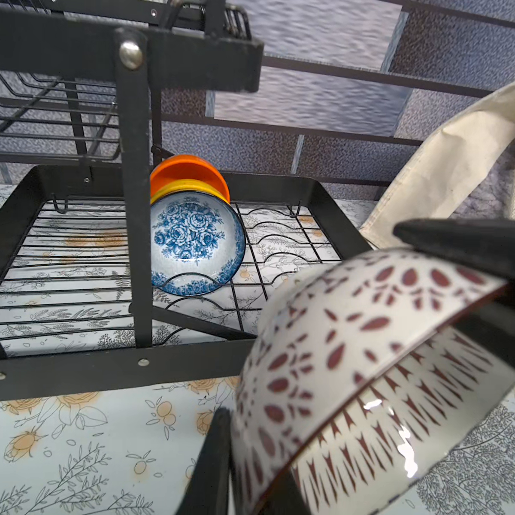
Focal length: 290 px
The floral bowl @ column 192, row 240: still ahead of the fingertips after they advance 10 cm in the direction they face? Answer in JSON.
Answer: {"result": true}
